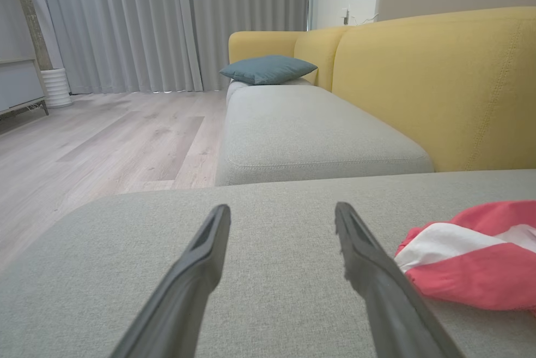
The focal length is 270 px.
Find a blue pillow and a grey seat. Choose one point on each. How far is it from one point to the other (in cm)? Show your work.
Blue pillow: at (272, 69), depth ≈ 161.5 cm
Grey seat: at (44, 323), depth ≈ 22.9 cm
Gap across the image ≈ 86.2 cm
Depth gap = 161.5 - 22.9 = 138.6 cm
Straight-line distance = √(gap across the image² + depth gap²) = √(86.2² + 138.6²) = 163.2 cm
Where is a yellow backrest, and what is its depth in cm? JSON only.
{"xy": [478, 79], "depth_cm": 58.9}
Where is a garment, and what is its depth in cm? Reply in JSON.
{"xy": [522, 255], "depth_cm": 20.8}
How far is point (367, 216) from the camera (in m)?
0.353
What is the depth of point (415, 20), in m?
0.883
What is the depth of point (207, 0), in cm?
310.2
